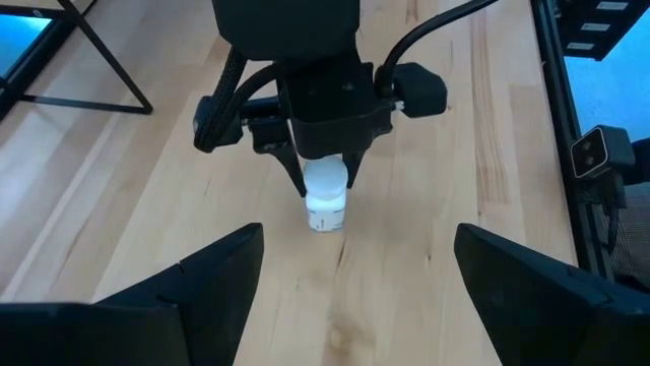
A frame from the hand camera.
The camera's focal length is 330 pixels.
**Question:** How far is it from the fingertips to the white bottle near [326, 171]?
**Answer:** Around 177 millimetres to the white bottle near [326, 171].

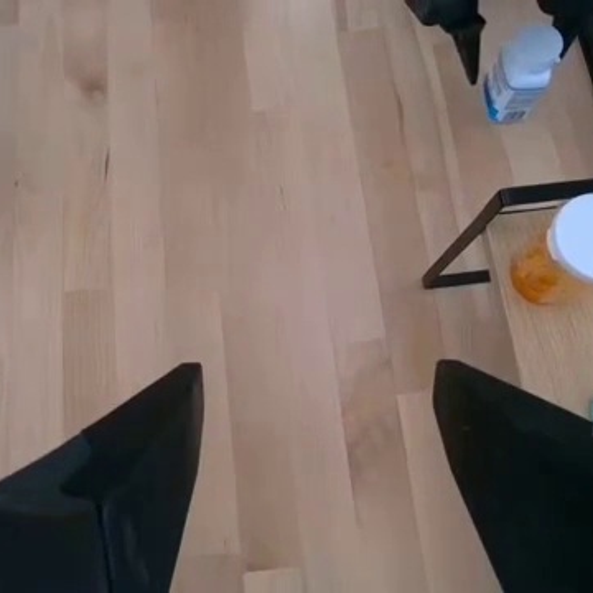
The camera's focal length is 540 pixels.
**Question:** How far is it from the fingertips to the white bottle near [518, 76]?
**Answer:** Around 449 millimetres to the white bottle near [518, 76].

